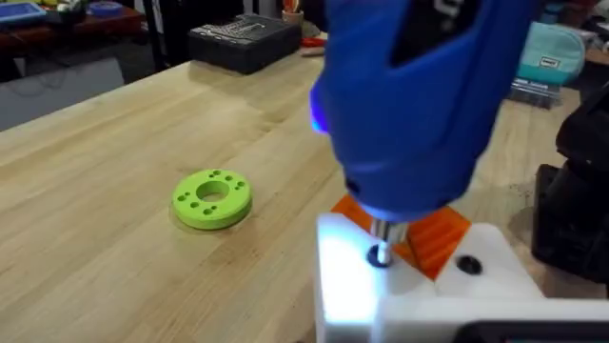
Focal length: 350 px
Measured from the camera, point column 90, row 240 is 363 millimeters away.
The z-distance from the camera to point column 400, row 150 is 111 millimeters.
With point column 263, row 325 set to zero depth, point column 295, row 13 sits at 615 millimeters.
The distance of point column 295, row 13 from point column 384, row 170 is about 905 millimeters.
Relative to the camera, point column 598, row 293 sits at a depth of 345 millimeters.
